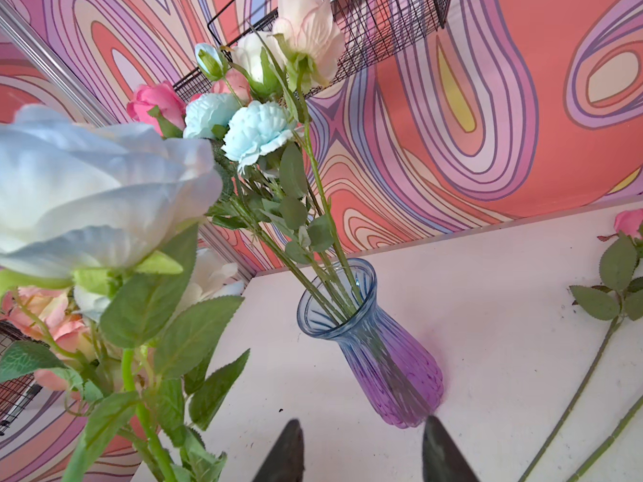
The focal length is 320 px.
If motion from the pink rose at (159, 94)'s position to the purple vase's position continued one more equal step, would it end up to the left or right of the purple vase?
Right
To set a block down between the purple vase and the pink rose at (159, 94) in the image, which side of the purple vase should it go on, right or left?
Left
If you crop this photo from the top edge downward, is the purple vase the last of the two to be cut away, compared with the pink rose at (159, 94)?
Yes
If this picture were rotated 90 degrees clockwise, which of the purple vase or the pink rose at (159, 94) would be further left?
The purple vase
